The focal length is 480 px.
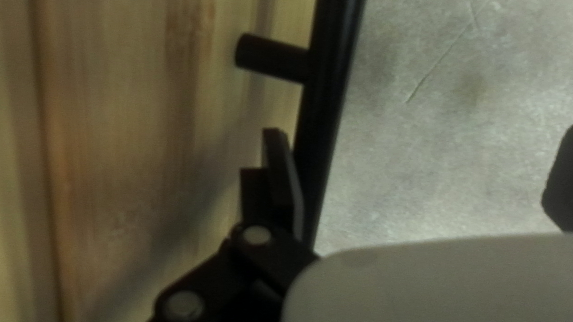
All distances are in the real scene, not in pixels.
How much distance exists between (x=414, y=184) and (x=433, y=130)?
28 millimetres

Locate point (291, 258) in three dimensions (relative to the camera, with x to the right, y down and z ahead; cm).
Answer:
(0.1, 2.0, 10.1)

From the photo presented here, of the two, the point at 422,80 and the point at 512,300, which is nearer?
the point at 512,300

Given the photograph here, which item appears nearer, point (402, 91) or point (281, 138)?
point (281, 138)

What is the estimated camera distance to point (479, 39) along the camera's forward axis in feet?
0.631

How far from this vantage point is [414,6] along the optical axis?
19.5cm

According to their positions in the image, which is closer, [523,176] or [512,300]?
[512,300]

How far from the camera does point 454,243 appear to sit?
8.7 cm

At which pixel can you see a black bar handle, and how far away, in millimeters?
(341,36), 124 millimeters

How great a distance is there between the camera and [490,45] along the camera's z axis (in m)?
0.192

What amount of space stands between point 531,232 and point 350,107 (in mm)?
94

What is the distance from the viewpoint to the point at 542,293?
7.7 cm

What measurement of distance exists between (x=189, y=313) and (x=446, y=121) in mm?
153

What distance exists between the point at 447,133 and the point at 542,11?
0.058 metres

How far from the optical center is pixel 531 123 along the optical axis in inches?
7.85

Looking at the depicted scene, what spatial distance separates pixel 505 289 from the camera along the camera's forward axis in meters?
0.078

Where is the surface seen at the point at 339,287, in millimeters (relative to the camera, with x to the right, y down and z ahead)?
(8, 20, 78)

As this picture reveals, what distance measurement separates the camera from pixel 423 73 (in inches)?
8.09
